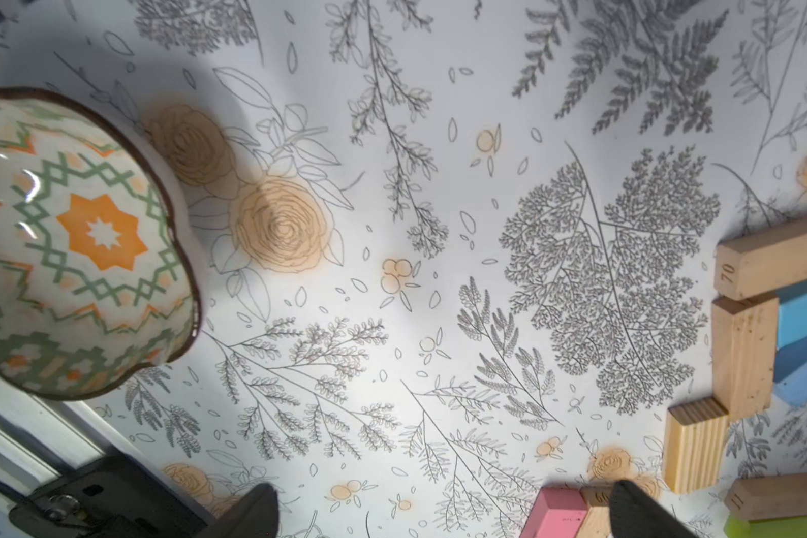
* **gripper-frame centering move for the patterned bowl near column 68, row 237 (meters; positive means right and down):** [-0.142, -0.050]
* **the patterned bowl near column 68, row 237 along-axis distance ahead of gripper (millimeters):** 65
